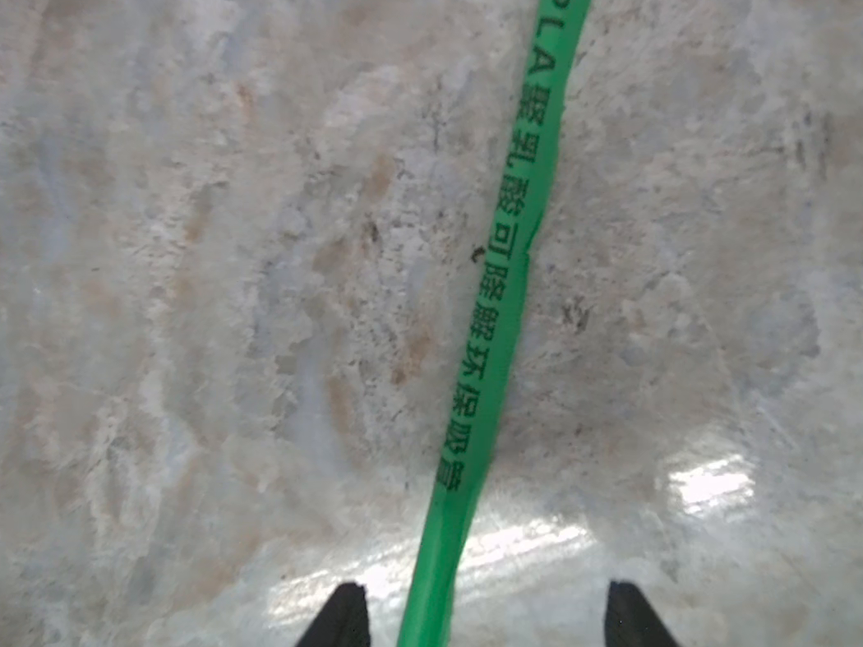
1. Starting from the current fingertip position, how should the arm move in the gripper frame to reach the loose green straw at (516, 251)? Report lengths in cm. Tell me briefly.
0.3cm to the right, 4.8cm up and 3.7cm forward in the hand's frame.
